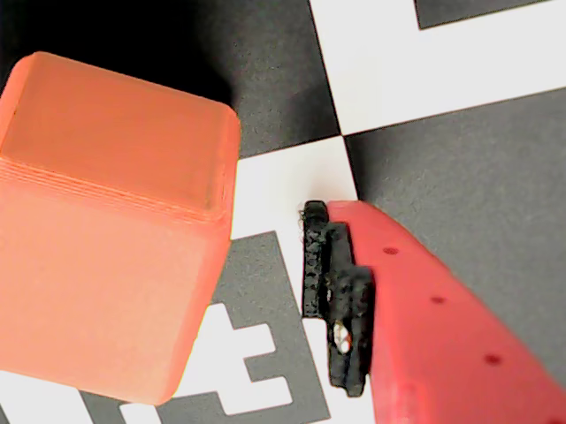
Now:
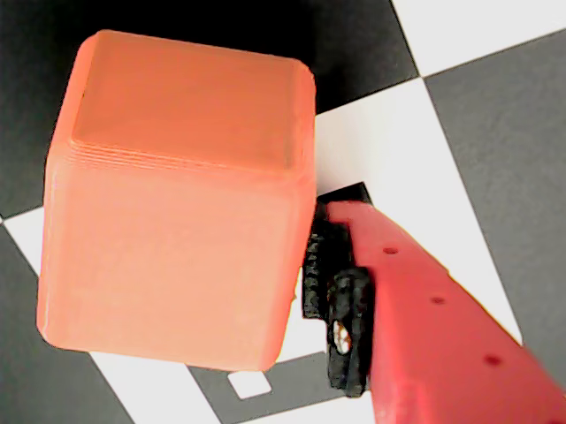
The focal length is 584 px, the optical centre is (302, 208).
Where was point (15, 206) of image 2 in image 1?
out of view
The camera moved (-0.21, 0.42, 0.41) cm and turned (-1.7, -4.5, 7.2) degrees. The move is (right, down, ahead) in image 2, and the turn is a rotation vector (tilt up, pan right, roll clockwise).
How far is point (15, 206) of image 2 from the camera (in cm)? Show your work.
In image 1: out of view, so can't triangulate
Depth ≈ 6.6 cm
